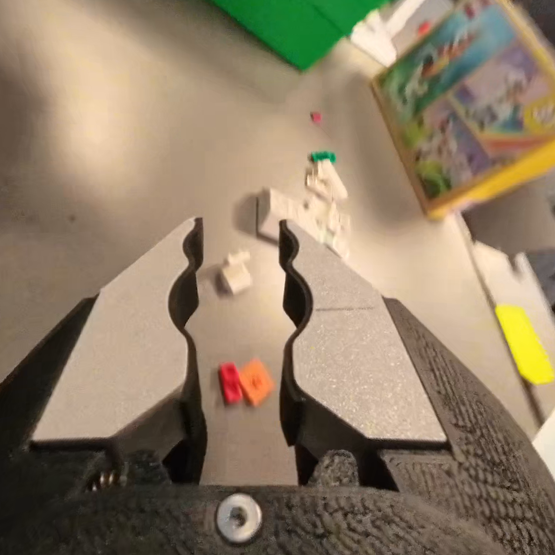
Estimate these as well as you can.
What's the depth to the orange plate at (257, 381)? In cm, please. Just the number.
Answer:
18.8
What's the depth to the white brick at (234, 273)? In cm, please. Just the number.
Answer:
20.2
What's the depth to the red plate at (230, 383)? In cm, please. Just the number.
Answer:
17.6
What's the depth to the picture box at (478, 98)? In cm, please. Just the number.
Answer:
37.3
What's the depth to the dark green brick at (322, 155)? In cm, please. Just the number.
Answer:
31.0
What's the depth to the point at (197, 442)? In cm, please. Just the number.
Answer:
16.0
